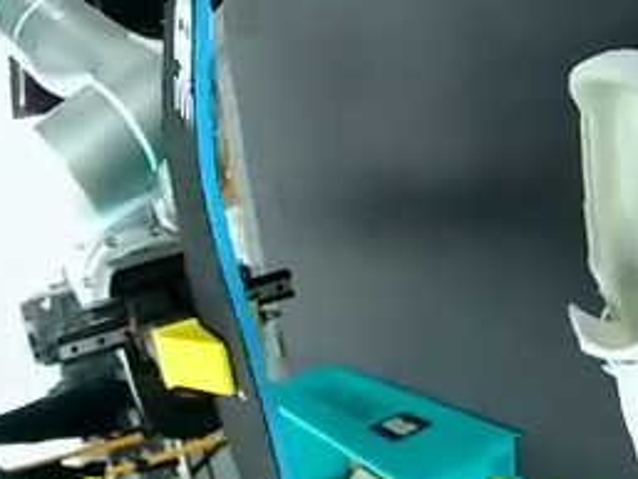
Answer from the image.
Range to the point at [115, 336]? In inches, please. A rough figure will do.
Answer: It's roughly 10 inches from the lens.
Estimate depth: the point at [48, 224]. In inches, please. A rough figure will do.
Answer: Estimated at 108 inches.
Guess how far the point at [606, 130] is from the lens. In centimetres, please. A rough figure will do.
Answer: About 27 centimetres from the camera.
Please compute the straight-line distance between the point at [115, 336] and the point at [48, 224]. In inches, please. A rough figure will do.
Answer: The distance is about 114 inches.
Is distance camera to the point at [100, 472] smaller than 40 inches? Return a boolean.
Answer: false
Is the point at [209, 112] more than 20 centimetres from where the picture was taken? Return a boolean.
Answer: false
